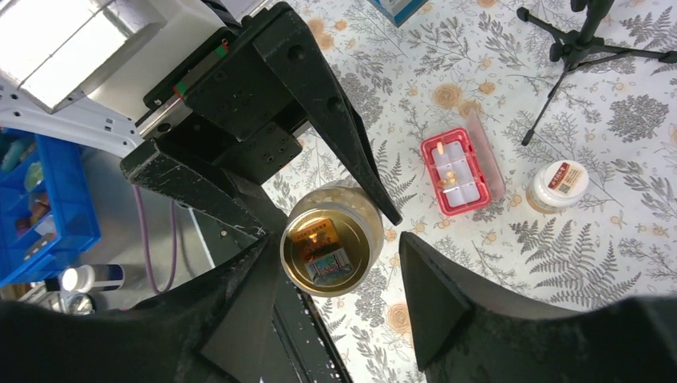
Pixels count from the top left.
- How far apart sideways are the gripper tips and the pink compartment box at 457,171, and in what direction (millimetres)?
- It's 161 millimetres to the right.
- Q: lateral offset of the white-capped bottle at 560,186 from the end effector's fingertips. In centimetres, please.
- For the white-capped bottle at 560,186: 22.0 centimetres to the right.
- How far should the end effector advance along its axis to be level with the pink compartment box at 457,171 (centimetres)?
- 25.2 centimetres more.
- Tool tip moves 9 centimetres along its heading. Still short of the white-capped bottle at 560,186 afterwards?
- yes
